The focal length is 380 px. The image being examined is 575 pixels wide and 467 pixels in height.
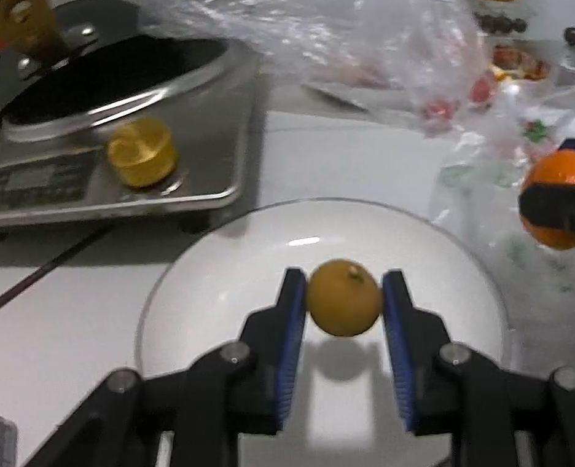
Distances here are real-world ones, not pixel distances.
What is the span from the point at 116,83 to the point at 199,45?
4.22 inches

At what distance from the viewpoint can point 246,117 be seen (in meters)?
0.238

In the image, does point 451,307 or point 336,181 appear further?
point 336,181

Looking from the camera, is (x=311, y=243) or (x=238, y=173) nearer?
(x=238, y=173)

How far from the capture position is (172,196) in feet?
0.668

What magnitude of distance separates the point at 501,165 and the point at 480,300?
16.0 cm

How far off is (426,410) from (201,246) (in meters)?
0.175

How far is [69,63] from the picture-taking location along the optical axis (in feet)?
1.004

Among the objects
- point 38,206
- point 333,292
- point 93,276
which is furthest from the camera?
point 93,276

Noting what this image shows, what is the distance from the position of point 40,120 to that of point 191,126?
0.514 feet

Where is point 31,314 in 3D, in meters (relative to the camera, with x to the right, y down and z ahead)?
(-0.189, 0.065, 0.225)

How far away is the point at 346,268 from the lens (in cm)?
11.5

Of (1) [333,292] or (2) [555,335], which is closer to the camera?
(1) [333,292]

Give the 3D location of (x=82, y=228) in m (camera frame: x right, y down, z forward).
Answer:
(-0.177, 0.000, 0.289)

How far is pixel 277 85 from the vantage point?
504 millimetres

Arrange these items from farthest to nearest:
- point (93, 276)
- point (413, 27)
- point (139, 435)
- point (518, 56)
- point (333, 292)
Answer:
point (518, 56)
point (413, 27)
point (93, 276)
point (333, 292)
point (139, 435)

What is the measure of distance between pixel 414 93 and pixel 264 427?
1.184ft

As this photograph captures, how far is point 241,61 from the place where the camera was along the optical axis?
0.333m

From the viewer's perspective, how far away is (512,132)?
27.6 cm

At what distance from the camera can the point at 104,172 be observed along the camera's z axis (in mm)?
222

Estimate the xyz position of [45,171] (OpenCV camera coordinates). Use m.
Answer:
(-0.177, -0.038, 0.228)

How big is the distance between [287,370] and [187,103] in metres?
0.236

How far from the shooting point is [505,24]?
1.557 ft
